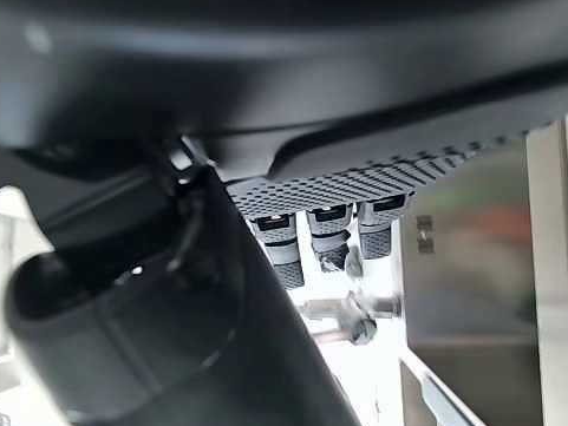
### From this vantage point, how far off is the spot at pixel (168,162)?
6.2 centimetres

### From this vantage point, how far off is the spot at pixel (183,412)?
5.9 centimetres

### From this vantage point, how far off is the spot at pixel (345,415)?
7.4 centimetres

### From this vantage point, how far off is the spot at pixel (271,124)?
6.2 centimetres

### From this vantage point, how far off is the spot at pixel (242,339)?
6.2 centimetres

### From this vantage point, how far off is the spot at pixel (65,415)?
6.0 centimetres

